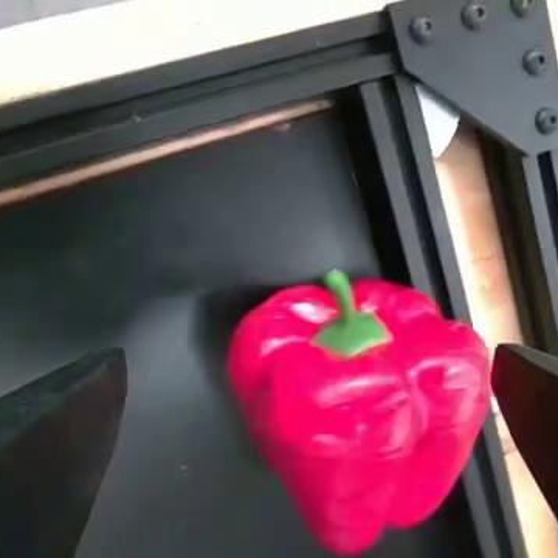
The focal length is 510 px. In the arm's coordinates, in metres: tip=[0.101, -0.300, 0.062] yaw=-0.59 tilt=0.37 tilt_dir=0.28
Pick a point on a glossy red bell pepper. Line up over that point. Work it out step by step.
Glossy red bell pepper: at (357, 406)
Going straight down, the gripper lands at: (277, 335)
Gap right in the picture: about 0.016 m
Gap up in the picture: about -0.015 m
Picture right, in the arm's axes = (cos(yaw), sin(yaw)) = (cos(-0.59), sin(-0.59)) = (0.831, -0.556)
Picture up, in the arm's axes = (-sin(yaw), cos(yaw)) = (0.556, 0.831)
Move = gap right * picture right + gap up * picture up = 0.016 * (0.831, -0.556) + (-0.015) * (0.556, 0.831) = (0.005, -0.021) m
Target = tip + move = (0.101, -0.300) + (0.005, -0.021) = (0.106, -0.321) m
Length of the move = sqrt(0.005^2 + (-0.021)^2) = 0.022 m
Already lined up (within 0.02 m)? 0.022 >= 0.02, so no
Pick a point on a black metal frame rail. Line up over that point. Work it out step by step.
Black metal frame rail: at (425, 202)
Going straight down, the gripper lands at: (277, 335)
Gap right in the picture: about 0.061 m
Gap up in the picture: about 0.041 m
Picture right, in the arm's axes = (cos(yaw), sin(yaw)) = (cos(-0.59), sin(-0.59)) = (0.831, -0.556)
Picture up, in the arm's axes = (-sin(yaw), cos(yaw)) = (0.556, 0.831)
Move = gap right * picture right + gap up * picture up = 0.061 * (0.831, -0.556) + 0.041 * (0.556, 0.831) = (0.073, 0.000) m
Target = tip + move = (0.101, -0.300) + (0.073, 0.000) = (0.174, -0.300) m
Length of the move = sqrt(0.073^2 + 0.000^2) = 0.073 m
Already lined up (within 0.02 m)? 0.073 >= 0.02, so no
